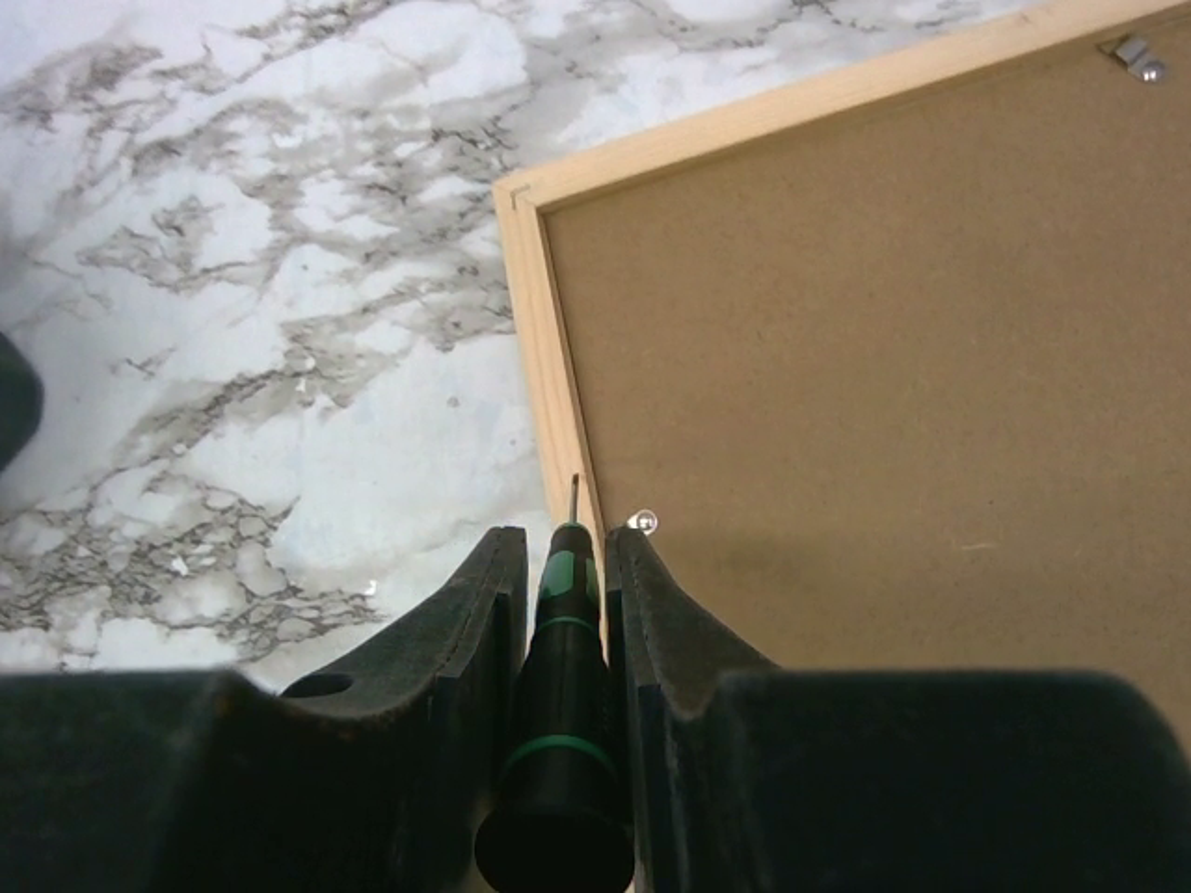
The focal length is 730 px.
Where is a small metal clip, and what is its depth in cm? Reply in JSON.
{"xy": [1136, 54], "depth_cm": 21.9}
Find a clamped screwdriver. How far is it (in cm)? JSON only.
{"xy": [568, 804], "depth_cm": 5.5}
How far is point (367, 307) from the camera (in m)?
0.282
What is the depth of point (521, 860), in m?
0.070
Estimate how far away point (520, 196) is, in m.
0.252
